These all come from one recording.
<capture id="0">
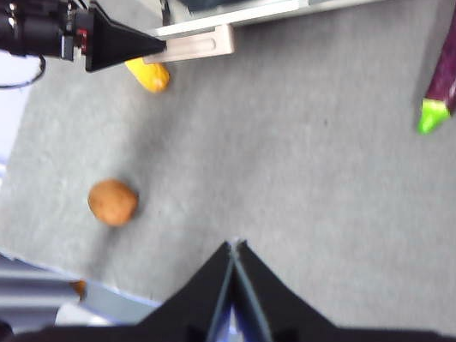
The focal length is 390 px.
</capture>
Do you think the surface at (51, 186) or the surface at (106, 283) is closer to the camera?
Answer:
Pretty sure it's the surface at (106, 283).
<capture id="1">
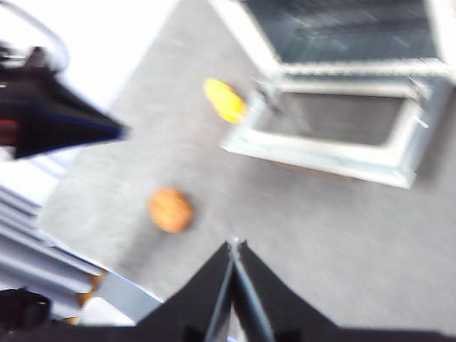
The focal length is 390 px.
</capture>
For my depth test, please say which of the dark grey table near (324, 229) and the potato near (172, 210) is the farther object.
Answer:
The potato is further away.
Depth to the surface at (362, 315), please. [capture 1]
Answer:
Estimated at 42.0 centimeters.
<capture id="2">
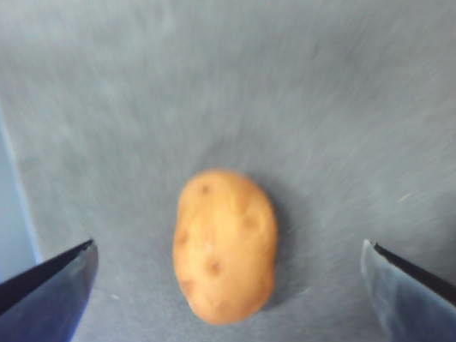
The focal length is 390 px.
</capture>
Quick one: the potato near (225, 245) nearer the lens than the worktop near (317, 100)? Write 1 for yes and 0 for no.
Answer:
1
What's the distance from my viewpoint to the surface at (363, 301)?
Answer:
24.3 centimeters, roughly.
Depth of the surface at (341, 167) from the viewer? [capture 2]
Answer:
Roughly 27.0 centimeters from the viewpoint.
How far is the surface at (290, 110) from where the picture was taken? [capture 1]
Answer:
Approximately 64.3 centimeters.
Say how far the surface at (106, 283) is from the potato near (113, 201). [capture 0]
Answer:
That's roughly 13.4 centimeters.
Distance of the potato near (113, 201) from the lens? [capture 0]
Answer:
Roughly 56.4 centimeters.
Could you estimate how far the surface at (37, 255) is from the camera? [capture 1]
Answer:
Its depth is about 165.2 centimeters.
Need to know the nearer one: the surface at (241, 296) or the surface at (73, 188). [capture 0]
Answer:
It's the surface at (241, 296).
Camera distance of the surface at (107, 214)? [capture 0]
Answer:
56.4 centimeters, roughly.
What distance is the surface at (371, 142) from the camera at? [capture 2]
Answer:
Roughly 27.3 centimeters.
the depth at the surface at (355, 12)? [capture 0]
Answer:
46.4 centimeters, roughly.
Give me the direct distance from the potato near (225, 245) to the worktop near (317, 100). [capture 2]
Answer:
That's roughly 13.8 centimeters.
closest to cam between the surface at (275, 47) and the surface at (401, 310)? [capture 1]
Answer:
I'd say the surface at (401, 310).
